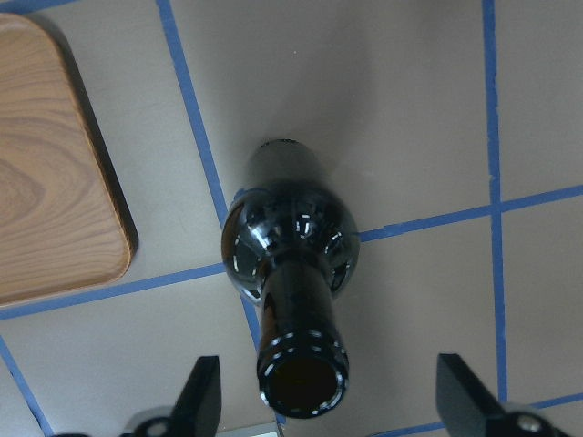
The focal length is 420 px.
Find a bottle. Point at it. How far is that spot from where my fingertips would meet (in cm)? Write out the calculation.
Where the fingertips would meet: pixel (326, 371), depth ≈ 16.0 cm
Bottle: pixel (290, 243), depth ≈ 19.4 cm
Ahead = object depth - fingertip depth = 19.4 - 16.0 = 3.4 cm
Right of the fingertips ≈ -1.4 cm
Down from the fingertips ≈ -4.7 cm
Distance = √(ahead² + right² + down²) = √(3.4² + (-1.4)² + (-4.7)²) = 6.0 cm
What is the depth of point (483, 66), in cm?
34.0
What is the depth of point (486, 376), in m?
0.45
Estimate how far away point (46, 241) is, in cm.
36.9
